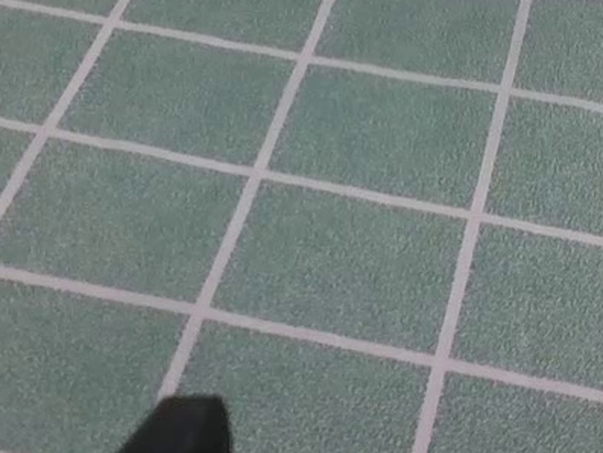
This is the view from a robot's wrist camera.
the spot at pixel (521, 131) z distance from camera - 12 inches
nearer item, the spot at pixel (538, 306) vs the spot at pixel (514, 38) - The spot at pixel (538, 306)
the spot at pixel (313, 336) distance from viewpoint - 11 inches
depth of the spot at pixel (392, 67) - 13 inches
depth to the spot at pixel (23, 285) - 11 inches
the spot at pixel (99, 174) distance from viewpoint - 12 inches
line length the spot at pixel (514, 38) to the spot at pixel (99, 174) - 4 inches
